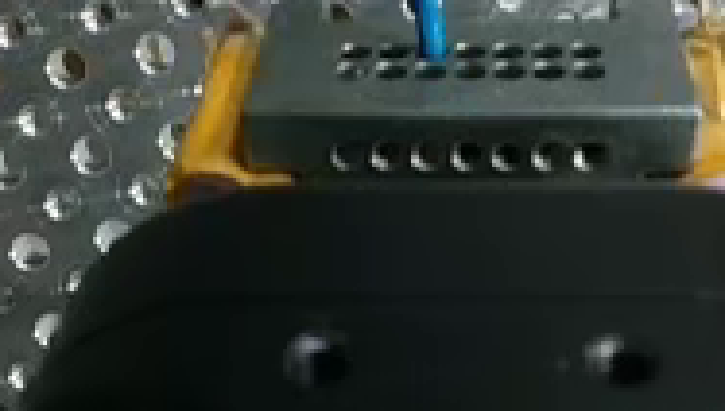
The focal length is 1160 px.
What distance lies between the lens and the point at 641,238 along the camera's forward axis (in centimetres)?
8.7

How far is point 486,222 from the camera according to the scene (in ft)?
0.29

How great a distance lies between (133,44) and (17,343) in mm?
79

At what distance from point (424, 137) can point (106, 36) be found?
0.16 meters

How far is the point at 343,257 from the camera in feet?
0.28

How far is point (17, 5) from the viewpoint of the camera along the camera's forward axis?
0.26 metres

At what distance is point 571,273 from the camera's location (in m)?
0.08

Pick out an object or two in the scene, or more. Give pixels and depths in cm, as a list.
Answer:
- dark grey connector (463, 48): 12.6 cm

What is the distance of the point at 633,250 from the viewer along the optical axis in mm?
85

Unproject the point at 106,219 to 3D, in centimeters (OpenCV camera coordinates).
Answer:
(-5.9, 0.3, 27.2)

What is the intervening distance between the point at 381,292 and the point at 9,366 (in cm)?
22.2

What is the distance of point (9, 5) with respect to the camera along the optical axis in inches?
10.19

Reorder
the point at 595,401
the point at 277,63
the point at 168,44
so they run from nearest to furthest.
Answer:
the point at 595,401 < the point at 277,63 < the point at 168,44

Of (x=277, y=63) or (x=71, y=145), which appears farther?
(x=71, y=145)

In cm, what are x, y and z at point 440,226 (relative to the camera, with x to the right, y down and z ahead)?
(0.6, 0.2, 8.9)

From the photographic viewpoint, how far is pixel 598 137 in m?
0.12

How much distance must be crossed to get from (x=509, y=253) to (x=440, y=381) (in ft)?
0.05

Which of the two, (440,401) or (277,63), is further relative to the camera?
(277,63)
